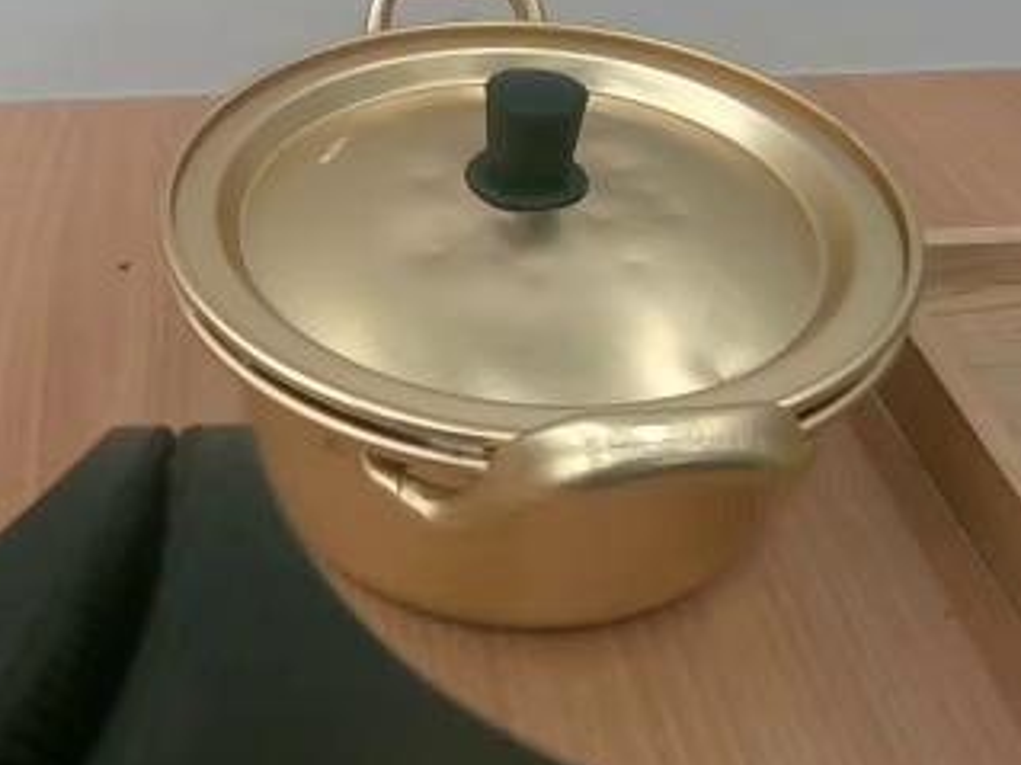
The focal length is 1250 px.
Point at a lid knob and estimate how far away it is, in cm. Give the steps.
Position in the image: (520, 174)
Endpoints: (528, 68), (528, 209)
Apparent size = 209 - 68 = 141 px
True size ≈ 3.1 cm
Distance = focal length · true size / apparent size = 1250 · 3.1 / 141 = 27.5 cm
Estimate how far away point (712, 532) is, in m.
0.254
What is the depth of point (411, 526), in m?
0.247
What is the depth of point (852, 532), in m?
0.298
